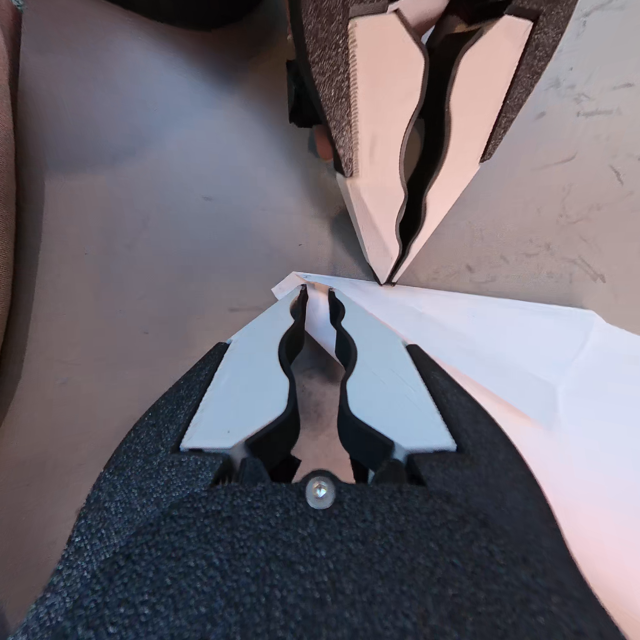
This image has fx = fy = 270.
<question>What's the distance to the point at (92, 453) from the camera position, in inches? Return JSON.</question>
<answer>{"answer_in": 6.0}</answer>
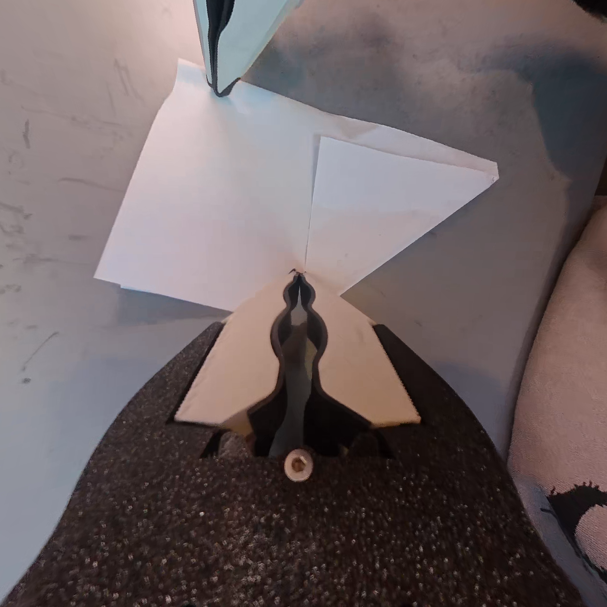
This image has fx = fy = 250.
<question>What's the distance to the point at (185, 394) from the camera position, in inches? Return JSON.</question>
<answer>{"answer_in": 2.8}</answer>
